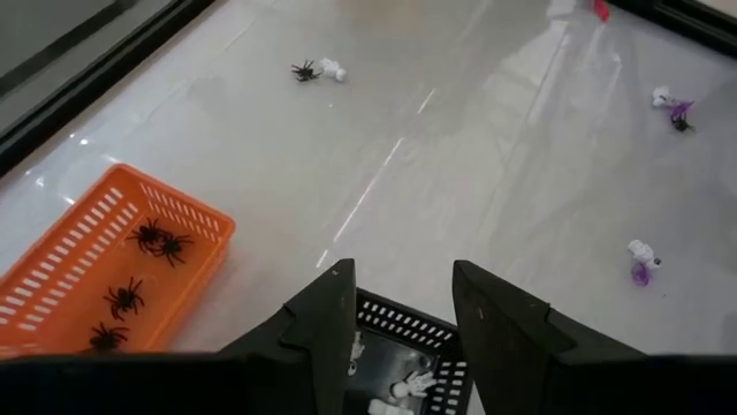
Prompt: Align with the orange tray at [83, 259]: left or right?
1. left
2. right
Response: 1

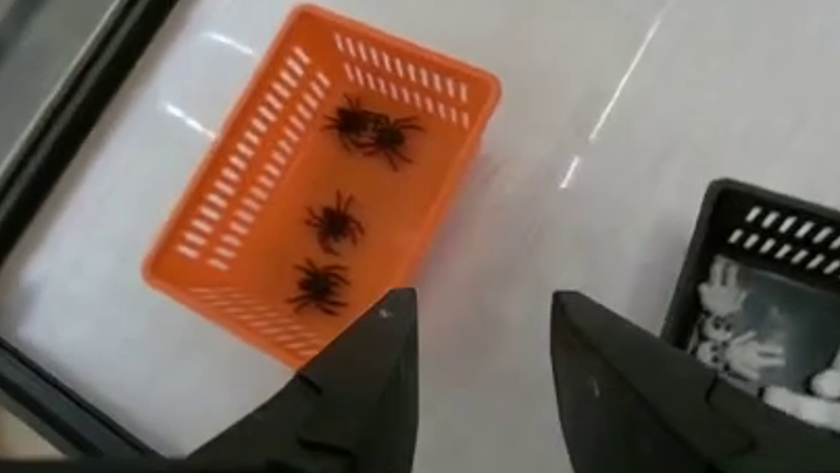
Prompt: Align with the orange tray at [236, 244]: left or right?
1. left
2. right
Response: 1

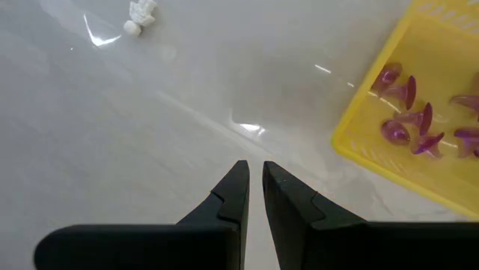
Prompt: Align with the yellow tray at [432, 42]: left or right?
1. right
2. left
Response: 1

